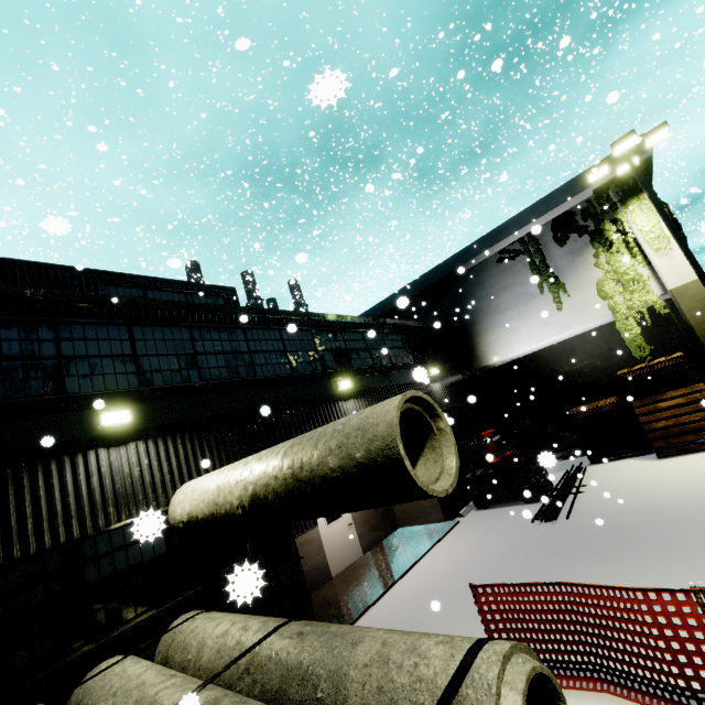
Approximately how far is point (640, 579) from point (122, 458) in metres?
8.98

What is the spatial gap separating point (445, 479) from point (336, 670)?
1923 millimetres

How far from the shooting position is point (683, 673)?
11.3 feet

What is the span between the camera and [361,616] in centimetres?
773

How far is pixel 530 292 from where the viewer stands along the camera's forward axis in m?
16.7

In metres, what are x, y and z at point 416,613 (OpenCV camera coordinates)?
(1.30, 5.26, 7.12)

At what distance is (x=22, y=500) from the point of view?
5.11 meters

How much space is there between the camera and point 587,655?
4.12 metres

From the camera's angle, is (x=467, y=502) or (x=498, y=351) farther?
(x=498, y=351)

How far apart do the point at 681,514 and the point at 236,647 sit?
8.88 metres

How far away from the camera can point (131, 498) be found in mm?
6047

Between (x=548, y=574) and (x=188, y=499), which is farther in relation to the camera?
(x=548, y=574)

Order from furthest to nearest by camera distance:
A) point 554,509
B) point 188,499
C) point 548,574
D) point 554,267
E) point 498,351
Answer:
point 498,351
point 554,267
point 554,509
point 548,574
point 188,499

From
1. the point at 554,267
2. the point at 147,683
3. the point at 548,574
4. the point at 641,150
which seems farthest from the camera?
the point at 554,267

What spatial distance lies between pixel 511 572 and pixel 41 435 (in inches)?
358

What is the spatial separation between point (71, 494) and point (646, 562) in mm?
9719

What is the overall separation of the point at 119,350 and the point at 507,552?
31.8ft

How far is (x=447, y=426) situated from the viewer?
3930mm

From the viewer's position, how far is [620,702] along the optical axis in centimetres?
388

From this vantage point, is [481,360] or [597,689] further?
[481,360]

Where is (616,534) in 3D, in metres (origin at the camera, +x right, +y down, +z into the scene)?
(5.61, 3.88, 7.50)

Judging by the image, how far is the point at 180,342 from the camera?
7.96 m

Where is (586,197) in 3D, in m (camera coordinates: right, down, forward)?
(10.08, -6.66, 15.17)
